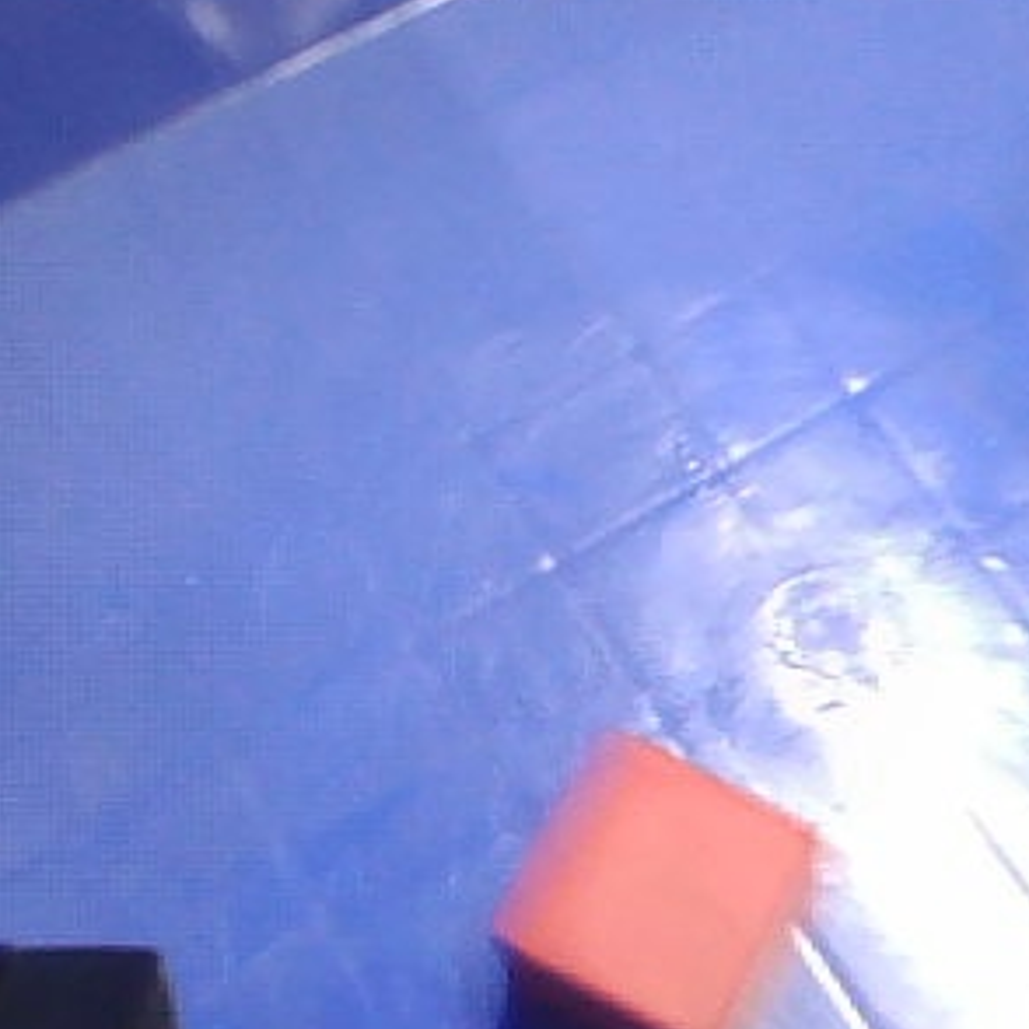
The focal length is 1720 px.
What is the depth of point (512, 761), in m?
0.28
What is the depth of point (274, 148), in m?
0.33
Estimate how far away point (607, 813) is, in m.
0.23
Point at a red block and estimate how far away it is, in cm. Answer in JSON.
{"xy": [666, 883], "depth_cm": 23.2}
